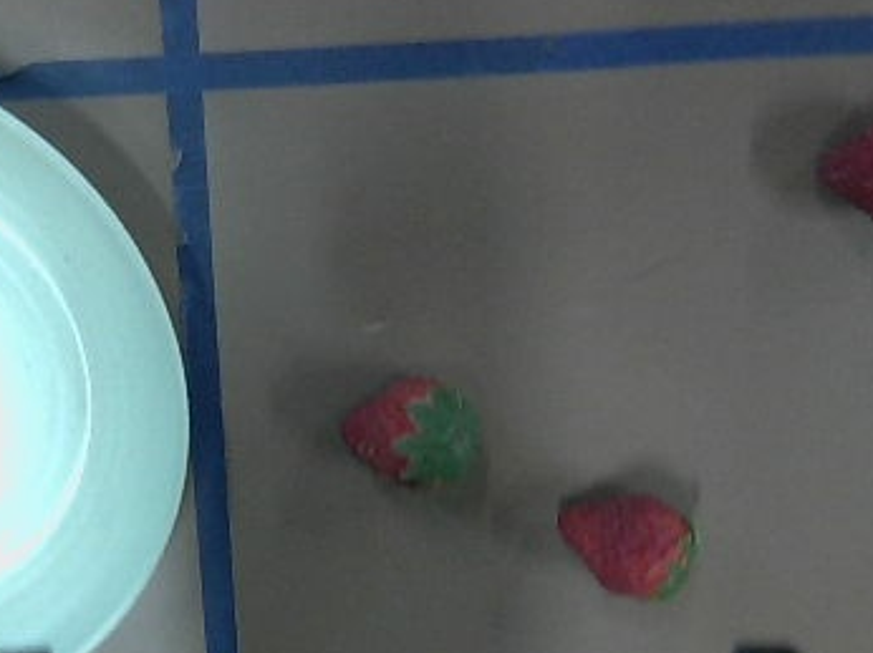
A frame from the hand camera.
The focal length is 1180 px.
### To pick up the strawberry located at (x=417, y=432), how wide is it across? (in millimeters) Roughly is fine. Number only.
33

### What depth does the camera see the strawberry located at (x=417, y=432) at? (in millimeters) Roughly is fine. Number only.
317

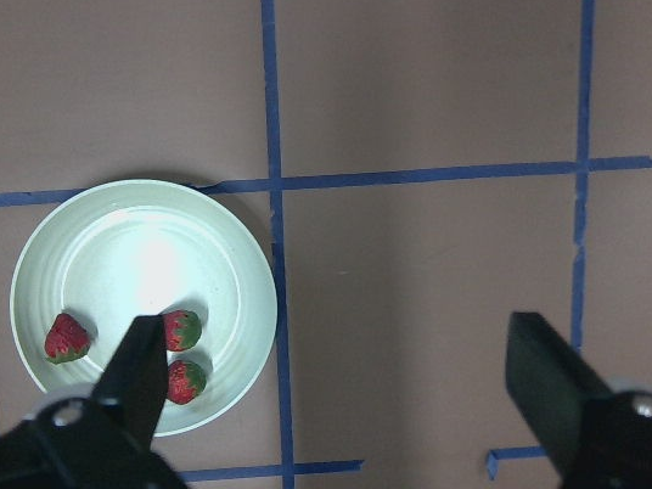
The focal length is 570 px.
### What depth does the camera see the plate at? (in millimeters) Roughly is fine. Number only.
436

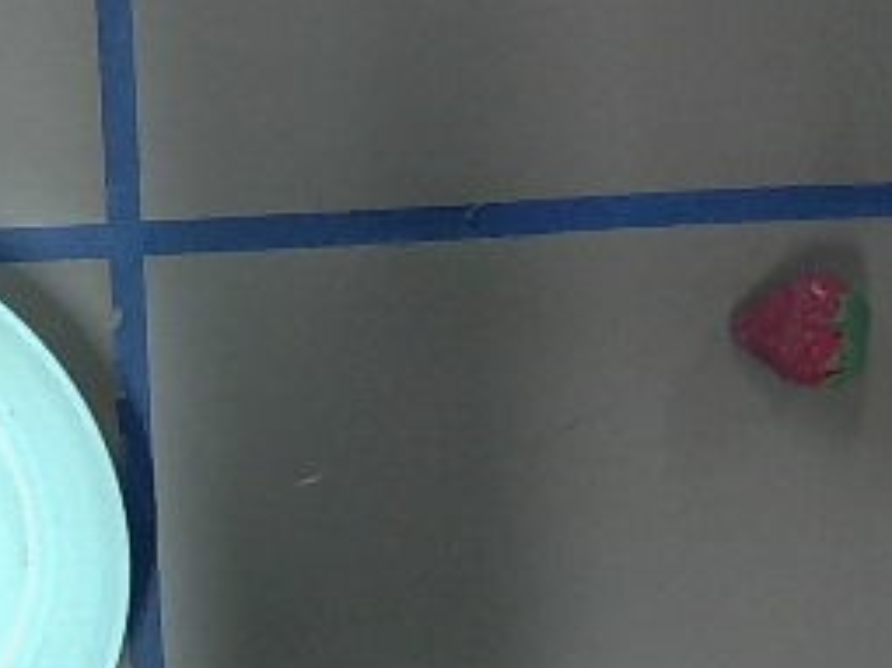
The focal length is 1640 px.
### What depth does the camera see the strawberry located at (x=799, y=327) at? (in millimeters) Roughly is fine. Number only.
454

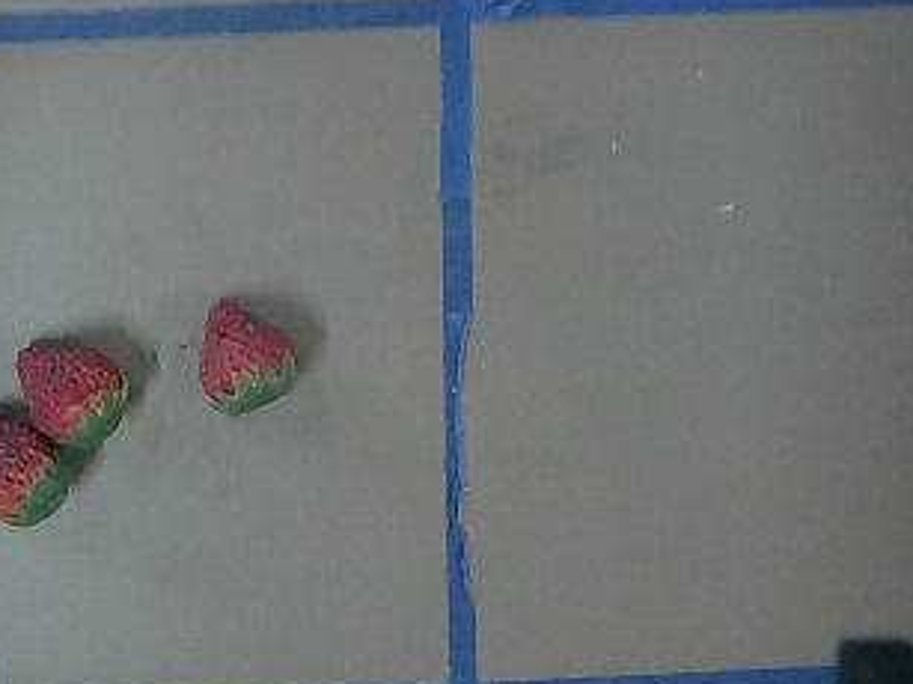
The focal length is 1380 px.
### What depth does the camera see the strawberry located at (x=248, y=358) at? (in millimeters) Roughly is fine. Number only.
435

